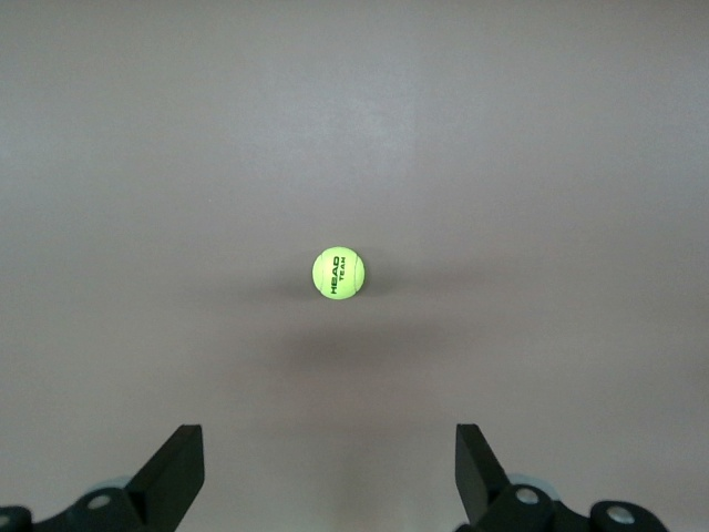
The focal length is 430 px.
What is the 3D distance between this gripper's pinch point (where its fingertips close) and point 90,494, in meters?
0.08

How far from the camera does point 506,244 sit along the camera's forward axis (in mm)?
574

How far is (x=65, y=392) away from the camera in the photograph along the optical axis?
2.023ft

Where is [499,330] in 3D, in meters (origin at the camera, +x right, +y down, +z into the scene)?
(0.196, 0.083, 0.596)

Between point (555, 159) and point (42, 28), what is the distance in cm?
66.4

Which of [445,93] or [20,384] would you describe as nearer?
[445,93]

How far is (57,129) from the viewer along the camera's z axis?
0.55 m

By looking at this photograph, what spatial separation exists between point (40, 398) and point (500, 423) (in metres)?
0.67

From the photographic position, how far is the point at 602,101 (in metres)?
0.54

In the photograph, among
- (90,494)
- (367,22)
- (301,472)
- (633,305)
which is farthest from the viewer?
(301,472)

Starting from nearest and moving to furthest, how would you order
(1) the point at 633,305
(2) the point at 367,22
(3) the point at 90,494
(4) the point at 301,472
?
(3) the point at 90,494
(2) the point at 367,22
(1) the point at 633,305
(4) the point at 301,472

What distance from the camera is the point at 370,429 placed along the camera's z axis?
24.58 inches

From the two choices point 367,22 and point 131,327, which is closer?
point 367,22

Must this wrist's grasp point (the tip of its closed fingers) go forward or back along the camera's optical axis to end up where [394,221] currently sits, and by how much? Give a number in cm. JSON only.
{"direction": "forward", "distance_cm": 40.5}

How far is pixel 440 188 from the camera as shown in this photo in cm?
56.1

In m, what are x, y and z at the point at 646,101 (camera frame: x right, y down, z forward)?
(0.366, -0.215, 0.539)

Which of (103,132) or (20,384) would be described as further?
(20,384)

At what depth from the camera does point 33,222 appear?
571 millimetres

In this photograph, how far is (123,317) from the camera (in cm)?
59.5

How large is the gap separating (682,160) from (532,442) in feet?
1.43

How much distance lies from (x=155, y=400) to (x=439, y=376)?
0.41 meters

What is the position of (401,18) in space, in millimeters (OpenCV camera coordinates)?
(54, -310, 523)

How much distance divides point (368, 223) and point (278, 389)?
26.9cm

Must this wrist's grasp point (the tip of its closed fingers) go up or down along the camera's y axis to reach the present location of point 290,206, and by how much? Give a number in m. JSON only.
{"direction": "up", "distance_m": 0.147}

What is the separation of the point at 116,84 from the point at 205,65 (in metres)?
0.12

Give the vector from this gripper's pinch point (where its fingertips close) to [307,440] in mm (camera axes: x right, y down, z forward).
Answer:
(-64, 187, 464)

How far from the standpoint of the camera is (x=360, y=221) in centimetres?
56.9
